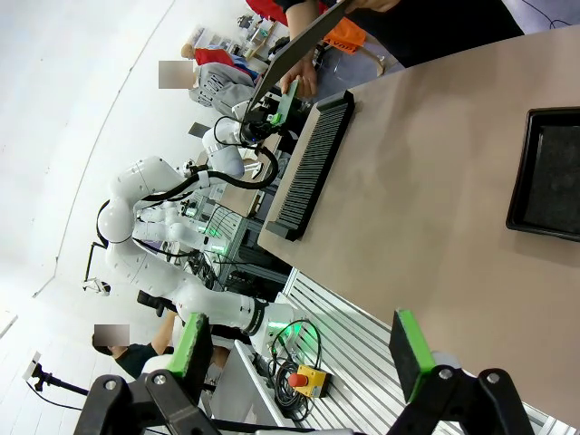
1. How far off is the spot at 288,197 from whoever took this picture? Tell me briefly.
About 1058 millimeters from the camera.
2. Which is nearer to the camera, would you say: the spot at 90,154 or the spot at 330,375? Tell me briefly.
The spot at 330,375, it seems.
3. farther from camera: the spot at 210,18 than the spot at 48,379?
yes
